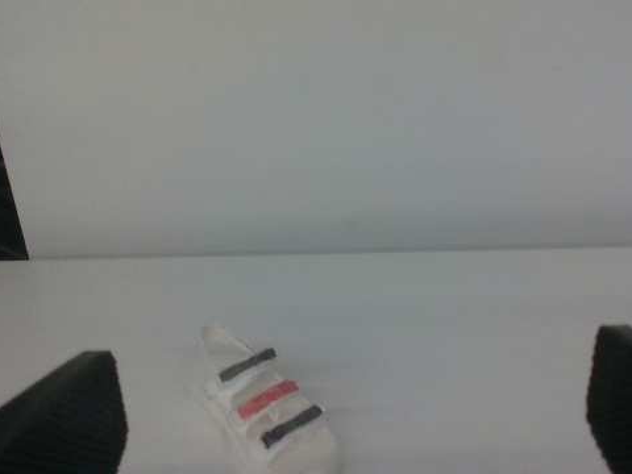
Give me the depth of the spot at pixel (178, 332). About 48.8 centimeters
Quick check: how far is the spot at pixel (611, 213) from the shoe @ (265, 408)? About 50.5 centimeters
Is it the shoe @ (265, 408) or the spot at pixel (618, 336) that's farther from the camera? The shoe @ (265, 408)
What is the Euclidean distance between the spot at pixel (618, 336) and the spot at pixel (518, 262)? About 50.7 centimeters
